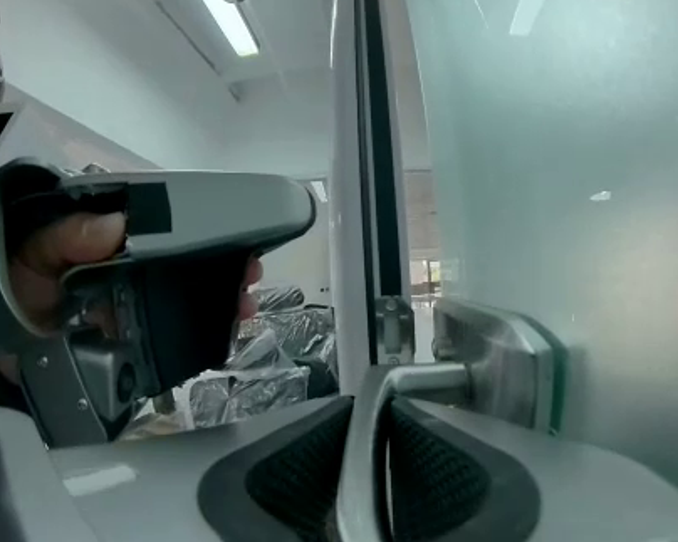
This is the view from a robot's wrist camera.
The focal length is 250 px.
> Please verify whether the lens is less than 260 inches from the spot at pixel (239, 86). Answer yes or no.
yes
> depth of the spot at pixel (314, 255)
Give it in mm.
3267
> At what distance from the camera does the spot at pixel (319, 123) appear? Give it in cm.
320.1
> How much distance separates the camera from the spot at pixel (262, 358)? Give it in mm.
993
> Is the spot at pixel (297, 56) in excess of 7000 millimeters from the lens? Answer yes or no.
no
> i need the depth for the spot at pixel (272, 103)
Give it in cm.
332.0
